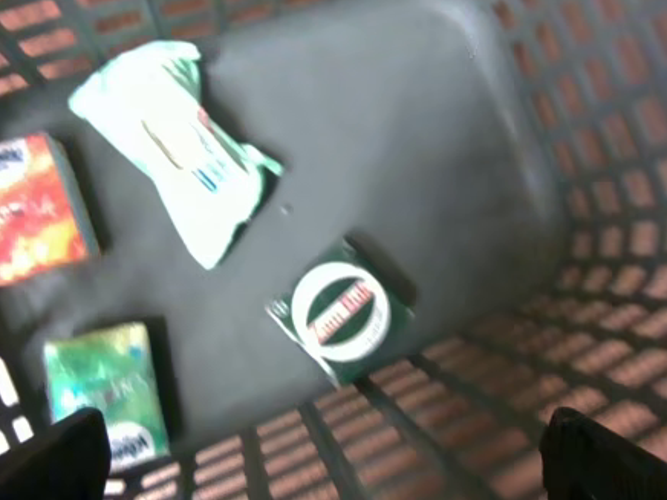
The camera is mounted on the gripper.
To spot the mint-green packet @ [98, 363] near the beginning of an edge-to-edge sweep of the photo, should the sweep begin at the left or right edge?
left

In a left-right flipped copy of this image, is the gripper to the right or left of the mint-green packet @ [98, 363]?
left

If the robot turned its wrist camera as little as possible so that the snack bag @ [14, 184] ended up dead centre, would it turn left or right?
left

